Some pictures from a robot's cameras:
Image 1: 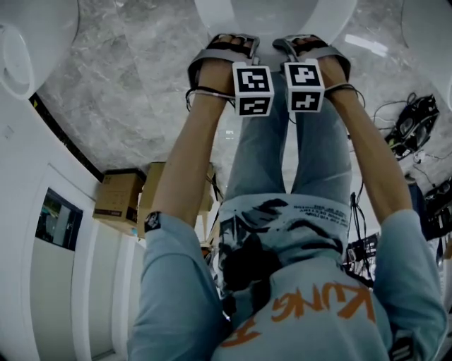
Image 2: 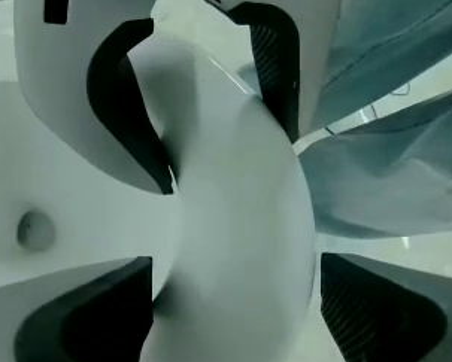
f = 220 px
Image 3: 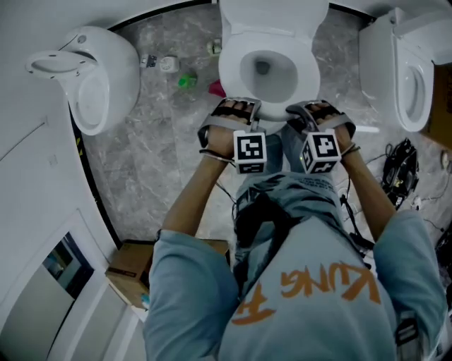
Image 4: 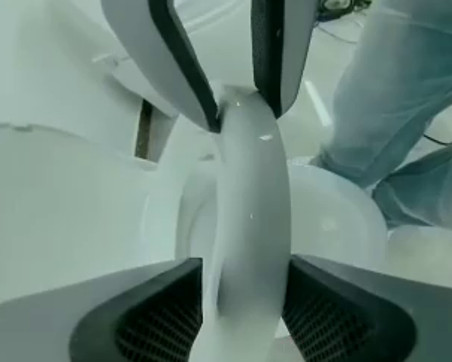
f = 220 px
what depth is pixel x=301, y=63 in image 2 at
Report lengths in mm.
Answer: approximately 91 mm
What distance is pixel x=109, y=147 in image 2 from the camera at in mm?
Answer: approximately 97 mm
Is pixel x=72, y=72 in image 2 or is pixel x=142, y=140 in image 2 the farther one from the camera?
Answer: pixel x=142, y=140 in image 2
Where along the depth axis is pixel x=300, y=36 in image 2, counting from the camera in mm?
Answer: approximately 82 mm
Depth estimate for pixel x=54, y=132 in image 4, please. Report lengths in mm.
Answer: approximately 367 mm
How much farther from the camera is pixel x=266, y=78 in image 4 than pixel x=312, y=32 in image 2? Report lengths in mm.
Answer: 24 mm
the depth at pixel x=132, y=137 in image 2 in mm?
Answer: approximately 100 mm
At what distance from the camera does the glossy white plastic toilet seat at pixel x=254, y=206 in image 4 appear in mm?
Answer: approximately 104 mm
